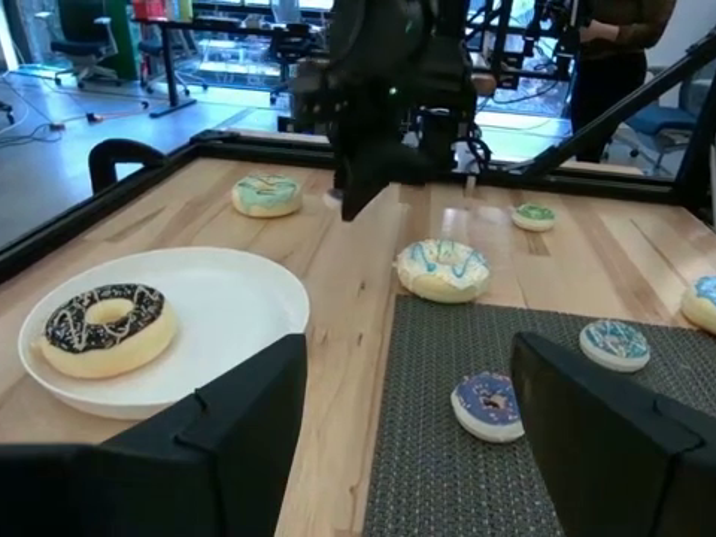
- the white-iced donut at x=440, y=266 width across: 3.1 inches
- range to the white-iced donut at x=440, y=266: 16.4 inches
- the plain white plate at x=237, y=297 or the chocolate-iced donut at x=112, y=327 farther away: The plain white plate
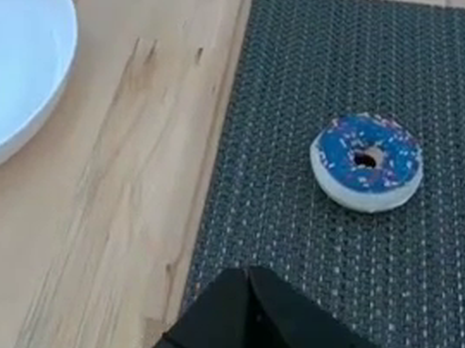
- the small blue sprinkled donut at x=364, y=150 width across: 1.9 inches
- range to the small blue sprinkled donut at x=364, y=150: 10.0 inches
